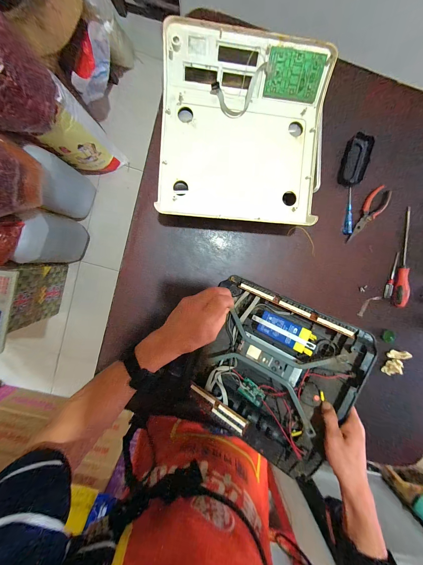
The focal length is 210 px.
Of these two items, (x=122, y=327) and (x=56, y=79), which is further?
(x=56, y=79)

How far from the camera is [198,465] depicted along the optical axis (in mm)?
390

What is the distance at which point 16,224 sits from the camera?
765 millimetres

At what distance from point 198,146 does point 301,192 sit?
0.811 feet

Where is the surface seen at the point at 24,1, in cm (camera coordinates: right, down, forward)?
(-58.5, -87.6, 65.7)

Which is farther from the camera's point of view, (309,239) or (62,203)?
(62,203)

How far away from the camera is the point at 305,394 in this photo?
0.427 metres

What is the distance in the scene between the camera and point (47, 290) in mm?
1082

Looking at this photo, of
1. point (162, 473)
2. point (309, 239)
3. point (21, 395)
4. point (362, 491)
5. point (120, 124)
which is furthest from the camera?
point (120, 124)

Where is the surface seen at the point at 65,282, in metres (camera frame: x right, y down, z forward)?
(-0.844, 0.001, 1.213)

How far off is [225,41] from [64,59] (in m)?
0.829

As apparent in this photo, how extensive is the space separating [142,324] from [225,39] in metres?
0.625

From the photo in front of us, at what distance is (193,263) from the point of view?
1.757 ft

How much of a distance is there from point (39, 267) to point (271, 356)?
3.583 feet

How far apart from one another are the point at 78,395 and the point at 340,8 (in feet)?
5.511

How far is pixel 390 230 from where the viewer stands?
53.7 cm

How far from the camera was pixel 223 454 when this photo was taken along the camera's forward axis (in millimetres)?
438

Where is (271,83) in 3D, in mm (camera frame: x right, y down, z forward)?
(125, -410, 434)

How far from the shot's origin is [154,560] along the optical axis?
0.212 metres

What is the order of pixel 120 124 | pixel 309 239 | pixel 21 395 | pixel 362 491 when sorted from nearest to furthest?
pixel 362 491 → pixel 309 239 → pixel 21 395 → pixel 120 124

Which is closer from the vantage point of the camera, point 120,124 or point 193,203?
point 193,203

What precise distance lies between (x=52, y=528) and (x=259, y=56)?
0.779 meters

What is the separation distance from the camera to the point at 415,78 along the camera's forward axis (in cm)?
98.6
